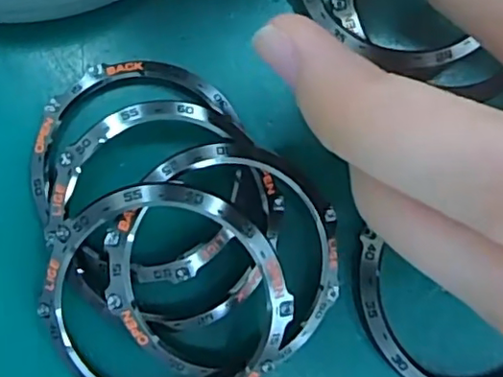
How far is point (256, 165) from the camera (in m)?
0.12
